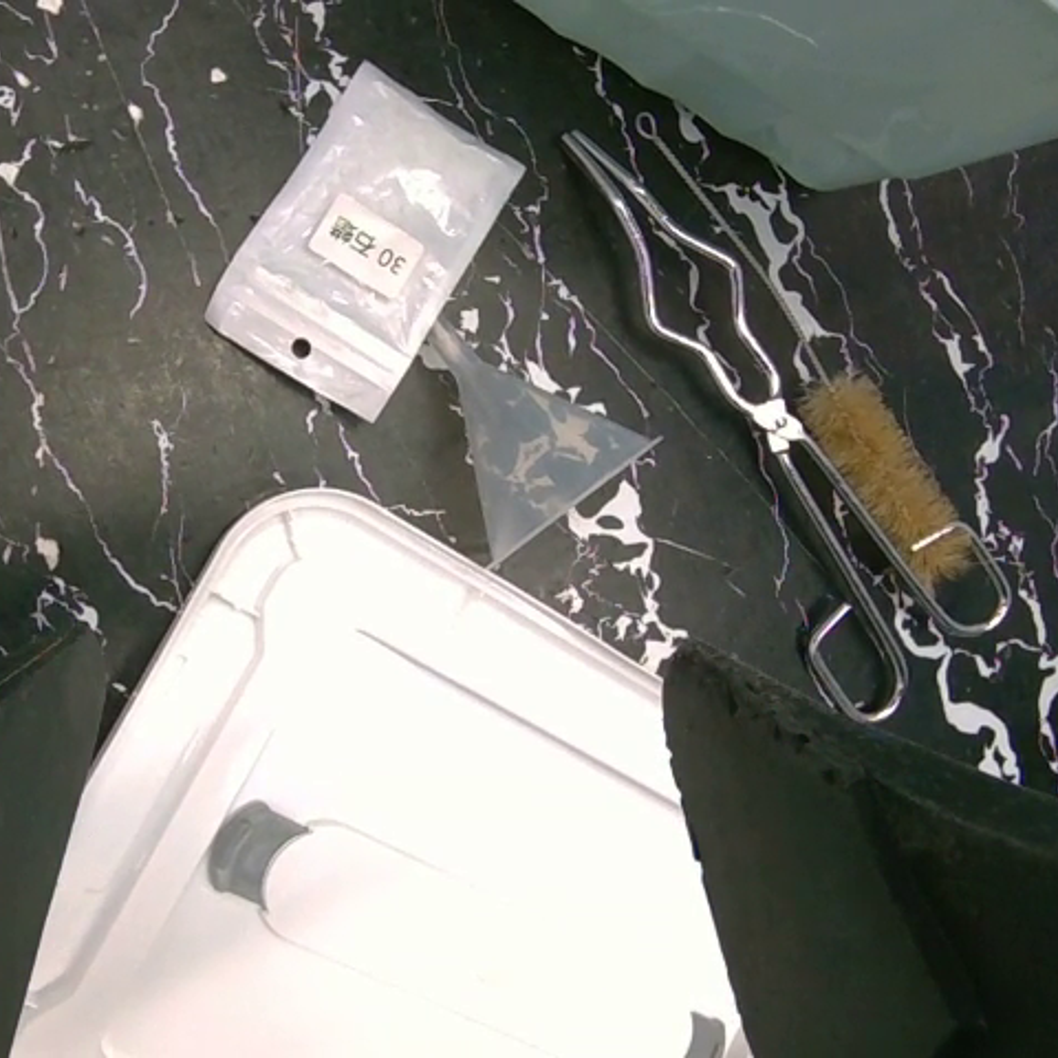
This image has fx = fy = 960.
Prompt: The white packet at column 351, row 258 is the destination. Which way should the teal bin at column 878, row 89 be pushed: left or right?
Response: Left

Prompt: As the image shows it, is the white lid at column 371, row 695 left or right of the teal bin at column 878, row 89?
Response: Left

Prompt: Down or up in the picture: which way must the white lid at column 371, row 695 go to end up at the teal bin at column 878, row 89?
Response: Up

